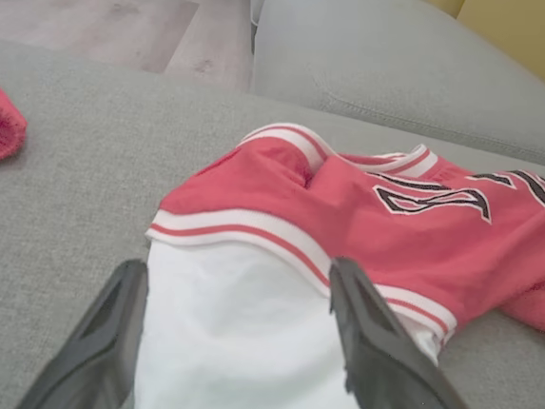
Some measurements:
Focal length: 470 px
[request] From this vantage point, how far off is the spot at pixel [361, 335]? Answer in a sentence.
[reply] Relative to the camera, the spot at pixel [361, 335] sits at a depth of 8.1 cm.
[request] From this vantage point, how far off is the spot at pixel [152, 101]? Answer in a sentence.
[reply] Relative to the camera, the spot at pixel [152, 101] sits at a depth of 35.6 cm.
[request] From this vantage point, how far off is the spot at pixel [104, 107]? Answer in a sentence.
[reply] Relative to the camera, the spot at pixel [104, 107] sits at a depth of 32.5 cm.
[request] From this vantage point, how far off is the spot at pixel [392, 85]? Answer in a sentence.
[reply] Relative to the camera, the spot at pixel [392, 85] sits at a depth of 66.6 cm.
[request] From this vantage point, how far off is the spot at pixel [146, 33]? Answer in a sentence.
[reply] Relative to the camera, the spot at pixel [146, 33] sits at a depth of 170.7 cm.
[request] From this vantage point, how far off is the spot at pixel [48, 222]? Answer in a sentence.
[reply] Relative to the camera, the spot at pixel [48, 222] sits at a depth of 21.4 cm.
